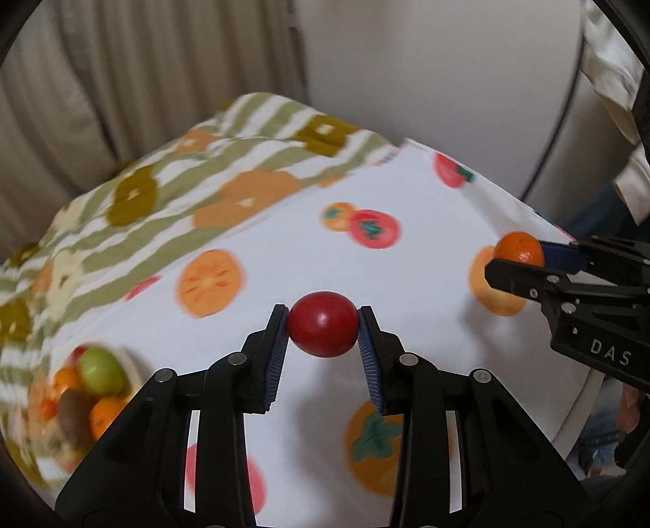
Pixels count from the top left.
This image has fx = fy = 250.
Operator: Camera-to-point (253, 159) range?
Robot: Roughly 679 mm.
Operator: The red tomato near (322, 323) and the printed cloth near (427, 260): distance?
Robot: Roughly 187 mm.
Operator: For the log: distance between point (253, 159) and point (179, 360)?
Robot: Roughly 611 mm.
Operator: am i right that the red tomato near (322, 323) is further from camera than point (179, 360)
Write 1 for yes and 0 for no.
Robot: 0
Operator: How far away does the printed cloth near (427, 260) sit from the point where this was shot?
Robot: Roughly 251 mm.
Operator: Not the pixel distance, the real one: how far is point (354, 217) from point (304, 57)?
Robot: Roughly 1202 mm.
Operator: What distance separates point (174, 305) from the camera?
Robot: Roughly 238 mm.
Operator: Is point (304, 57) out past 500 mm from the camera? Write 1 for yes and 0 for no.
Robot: 1
